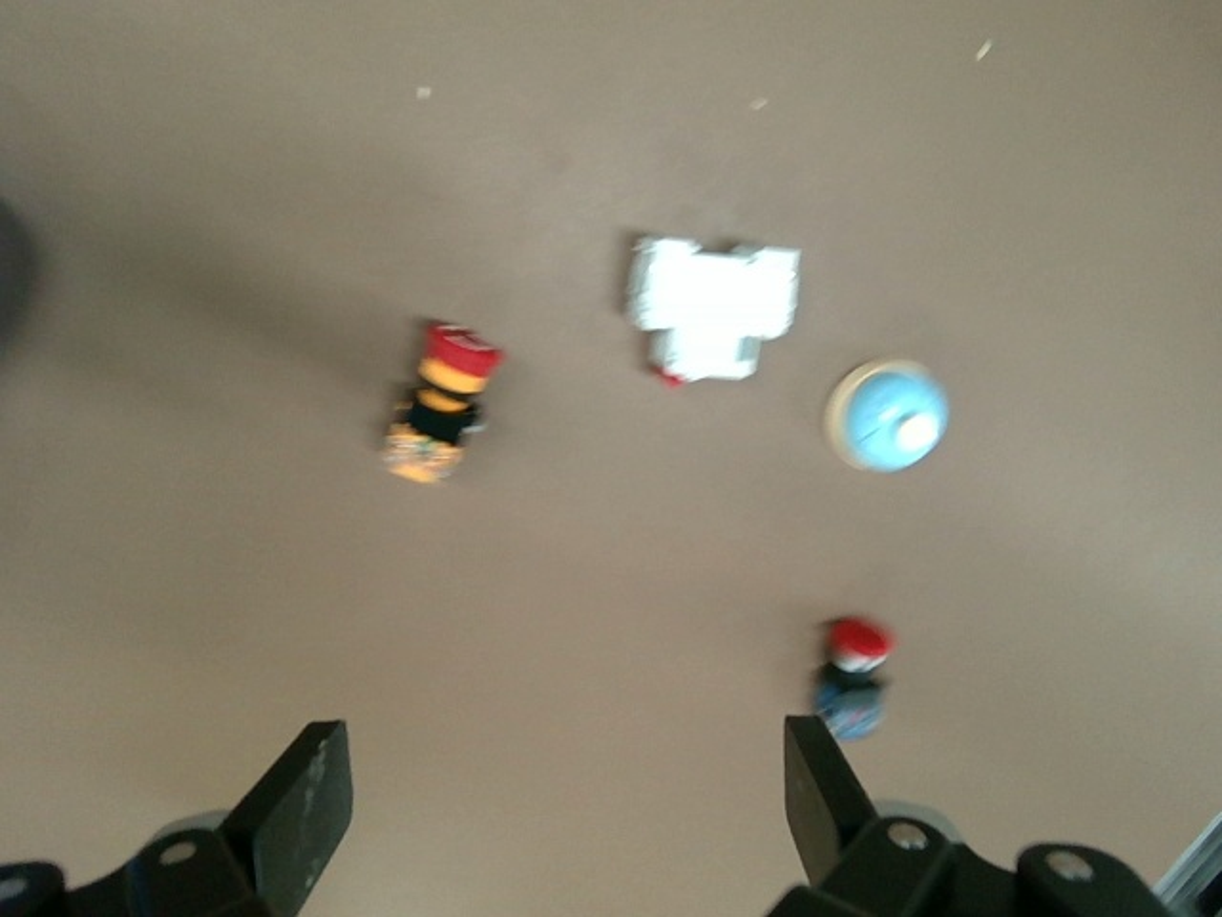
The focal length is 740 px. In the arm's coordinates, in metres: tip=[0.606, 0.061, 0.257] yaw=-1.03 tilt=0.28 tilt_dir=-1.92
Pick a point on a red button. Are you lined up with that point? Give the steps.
Red button: at (850, 677)
Where the gripper would land: (505, 419)
Gap right in the picture ≈ 0.214 m
Gap up in the picture ≈ -0.184 m
Picture right, in the arm's axes = (cos(yaw), sin(yaw)) = (cos(-1.03), sin(-1.03)) = (0.515, -0.857)
Picture up, in the arm's axes = (-sin(yaw), cos(yaw)) = (0.857, 0.515)
Move = gap right × picture right + gap up × picture up = 0.214 × (0.515, -0.857) + (-0.184) × (0.857, 0.515) = (-0.047, -0.278) m
New position = tip + move = (0.606, 0.061) + (-0.047, -0.278) = (0.559, -0.217) m
Length of the move = √((-0.047)² + (-0.278)²) = 0.282 m
Lined up (within 0.02 m)? 0.282 ≥ 0.02, so no
